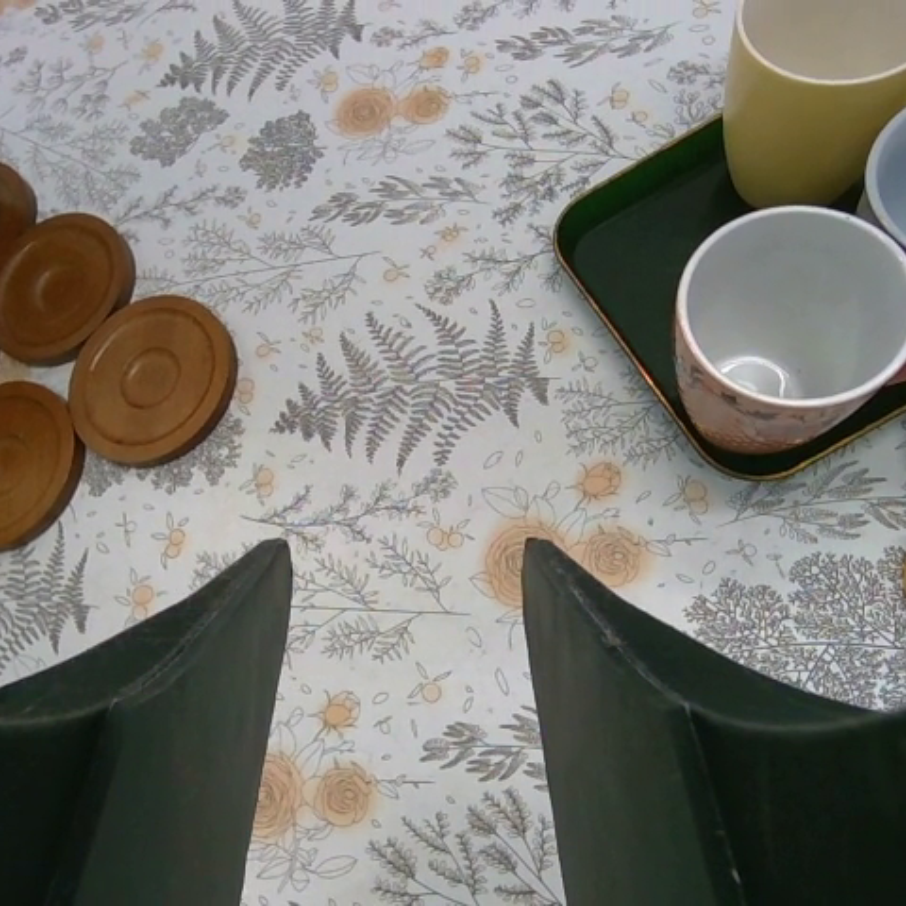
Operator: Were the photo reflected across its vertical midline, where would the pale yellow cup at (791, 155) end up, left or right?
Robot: Left.
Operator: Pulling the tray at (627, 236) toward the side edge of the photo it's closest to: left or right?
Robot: Right.
